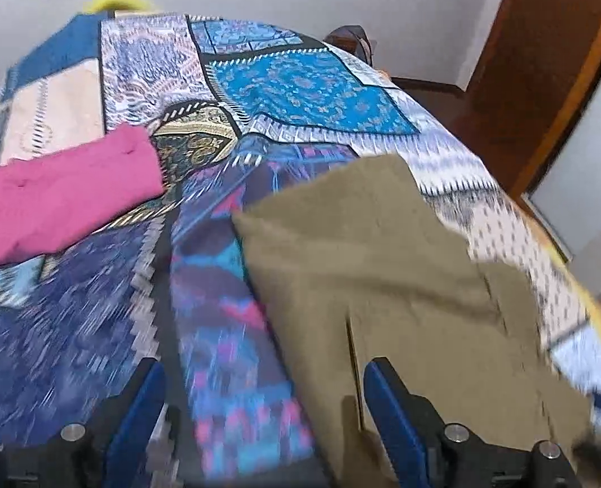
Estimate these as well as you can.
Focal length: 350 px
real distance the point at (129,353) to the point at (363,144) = 13.1 inches
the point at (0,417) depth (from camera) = 5.8 inches
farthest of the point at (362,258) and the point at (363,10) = the point at (363,10)
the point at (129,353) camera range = 6.3 inches
